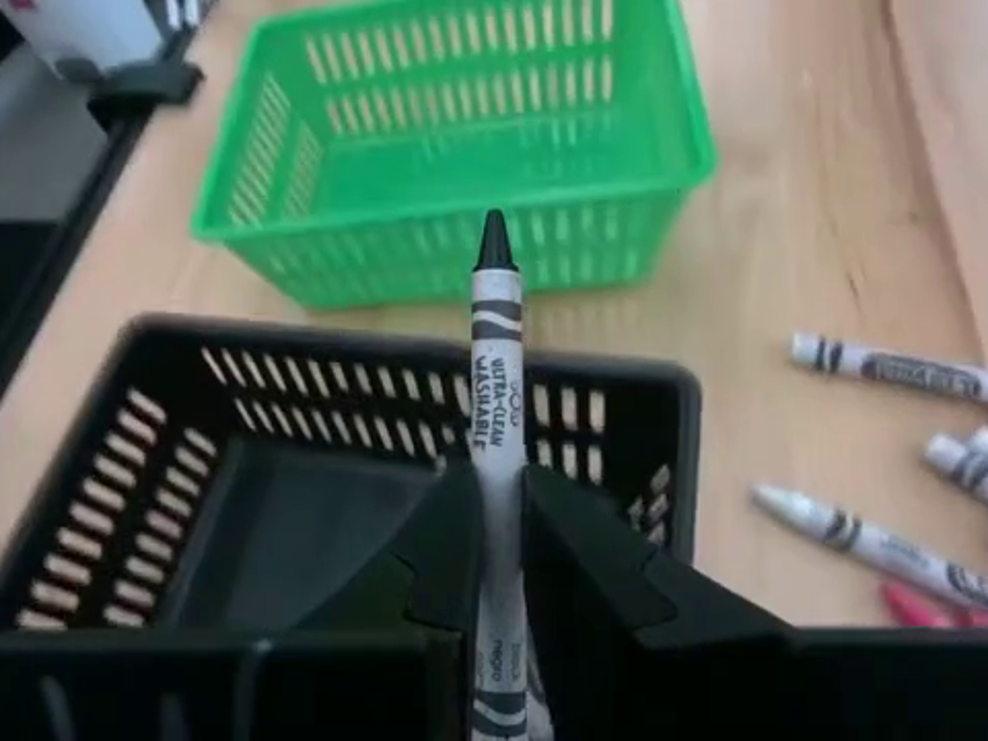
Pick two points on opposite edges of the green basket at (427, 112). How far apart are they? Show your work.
Actual size: about 14.9 cm
Edge pixels: (209, 167), (706, 125)
Size in pixels = sqrt((706 - 209)^2 + (167 - 125)^2) = 499 px
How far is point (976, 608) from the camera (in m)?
0.155
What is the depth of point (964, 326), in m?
0.196
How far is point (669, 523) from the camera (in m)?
0.136
